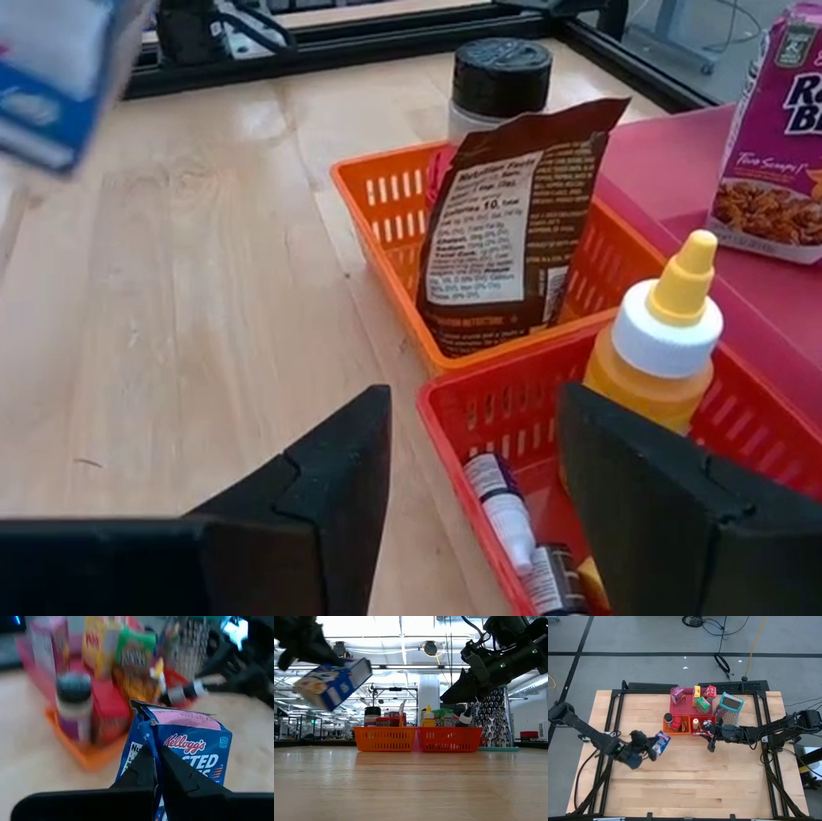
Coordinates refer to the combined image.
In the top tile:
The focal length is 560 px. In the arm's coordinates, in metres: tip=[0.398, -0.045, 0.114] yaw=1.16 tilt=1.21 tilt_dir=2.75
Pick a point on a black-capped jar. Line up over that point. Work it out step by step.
Black-capped jar: at (497, 86)
Going straight down, the gripper lands at: (468, 552)
Offset right in the picture ≈ 0.023 m
Offset up in the picture ≈ 0.173 m
Picture right, in the arm's axes = (cos(yaw), sin(yaw)) = (cos(1.16), sin(1.16)) = (0.399, 0.917)
Picture up, in the arm's axes = (-sin(yaw), cos(yaw)) = (-0.917, 0.399)
Move = offset right · picture right + offset up · picture up = 0.023 · (0.399, 0.917) + 0.173 · (-0.917, 0.399) = (-0.149, 0.090) m
Target = tip + move = (0.398, -0.045) + (-0.149, 0.090) = (0.249, 0.045) m
Length of the move = √((-0.149)² + 0.090²) = 0.174 m
Lined up before the move (within 0.02 m)? 0.174 ≥ 0.02, so no
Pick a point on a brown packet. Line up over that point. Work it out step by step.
Brown packet: at (521, 205)
Going straight down, the gripper lands at: (468, 552)
Offset right in the picture ≈ 0.026 m
Offset up in the picture ≈ 0.111 m
Picture right, in the arm's axes = (cos(yaw), sin(yaw)) = (cos(1.16), sin(1.16)) = (0.399, 0.917)
Picture up, in the arm's axes = (-sin(yaw), cos(yaw)) = (-0.917, 0.399)
Move = offset right · picture right + offset up · picture up = 0.026 · (0.399, 0.917) + 0.111 · (-0.917, 0.399) = (-0.091, 0.068) m
Target = tip + move = (0.398, -0.045) + (-0.091, 0.068) = (0.307, 0.023) m
Length of the move = √((-0.091)² + 0.068²) = 0.114 m
Lined up before the move (within 0.02 m)? 0.114 ≥ 0.02, so no
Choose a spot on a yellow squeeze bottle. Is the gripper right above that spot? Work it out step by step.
Yellow squeeze bottle: at (653, 351)
Going straight down, the gripper lands at: (468, 552)
Offset right in the picture ≈ 0.052 m
Offset up in the picture ≈ 0.034 m
Picture right, in the arm's axes = (cos(yaw), sin(yaw)) = (cos(1.16), sin(1.16)) = (0.399, 0.917)
Picture up, in the arm's axes = (-sin(yaw), cos(yaw)) = (-0.917, 0.399)
Move = offset right · picture right + offset up · picture up = 0.052 · (0.399, 0.917) + 0.034 · (-0.917, 0.399) = (-0.010, 0.061) m
Target = tip + move = (0.398, -0.045) + (-0.010, 0.061) = (0.388, 0.016) m
Length of the move = √((-0.010)² + 0.061²) = 0.062 m
Lined up (within 0.02 m)? 0.062 ≥ 0.02, so no
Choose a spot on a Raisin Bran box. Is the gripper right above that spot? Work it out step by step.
Raisin Bran box: at (816, 121)
Going straight down, the gripper lands at: (468, 552)
Offset right in the picture ≈ 0.178 m
Offset up in the picture ≈ 0.185 m
Picture right, in the arm's axes = (cos(yaw), sin(yaw)) = (cos(1.16), sin(1.16)) = (0.399, 0.917)
Picture up, in the arm's axes = (-sin(yaw), cos(yaw)) = (-0.917, 0.399)
Move = offset right · picture right + offset up · picture up = 0.178 · (0.399, 0.917) + 0.185 · (-0.917, 0.399) = (-0.099, 0.237) m
Target = tip + move = (0.398, -0.045) + (-0.099, 0.237) = (0.299, 0.192) m
Length of the move = √((-0.099)² + 0.237²) = 0.257 m
Lined up (within 0.02 m)? 0.257 ≥ 0.02, so no
